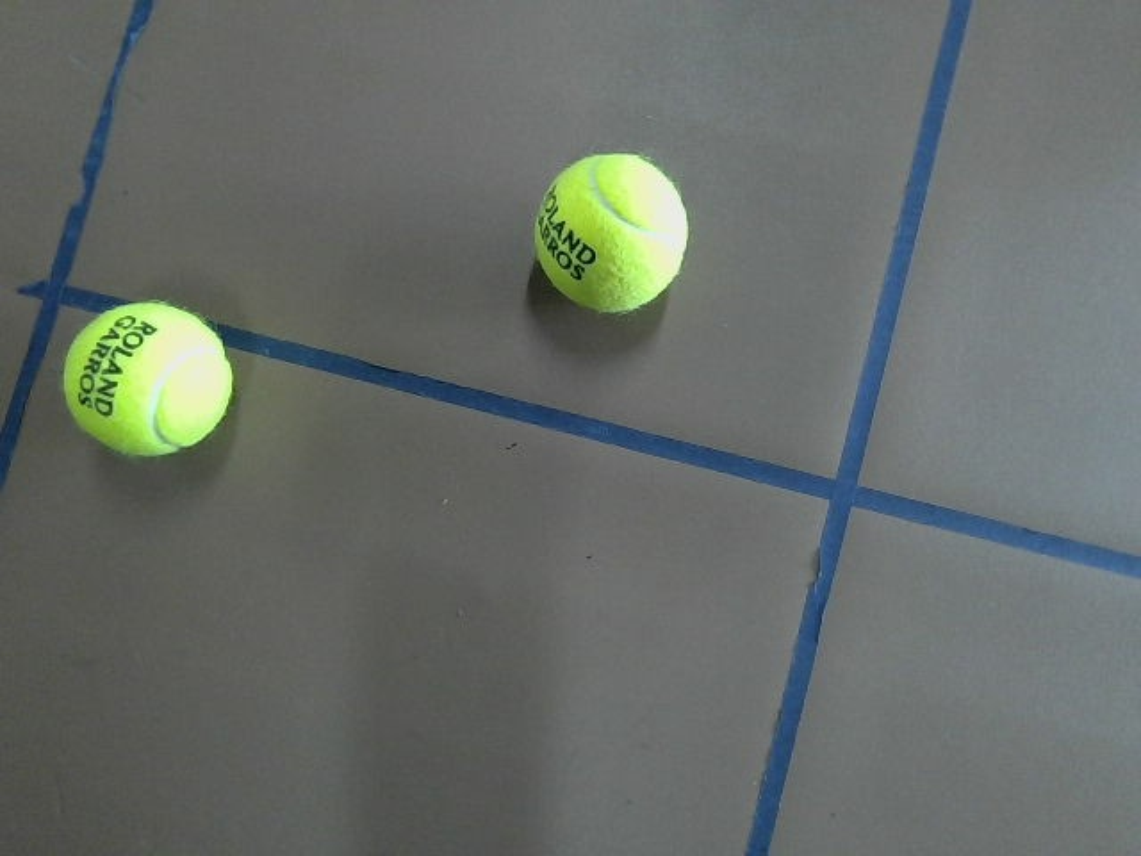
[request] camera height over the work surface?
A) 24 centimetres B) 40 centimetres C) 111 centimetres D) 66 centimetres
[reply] B
